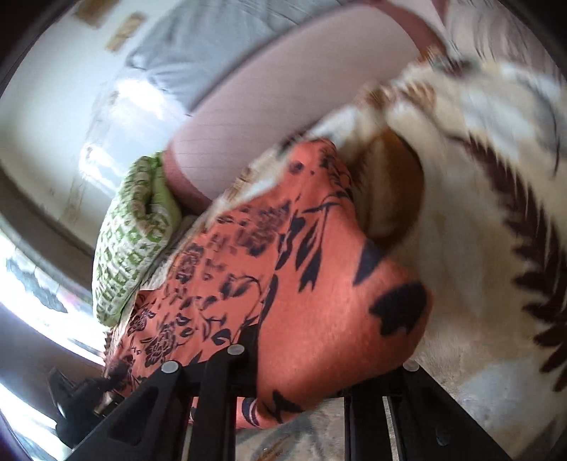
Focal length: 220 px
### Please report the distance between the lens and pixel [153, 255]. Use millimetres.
457

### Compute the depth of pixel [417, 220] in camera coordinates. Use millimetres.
138

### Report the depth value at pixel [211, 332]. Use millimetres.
186

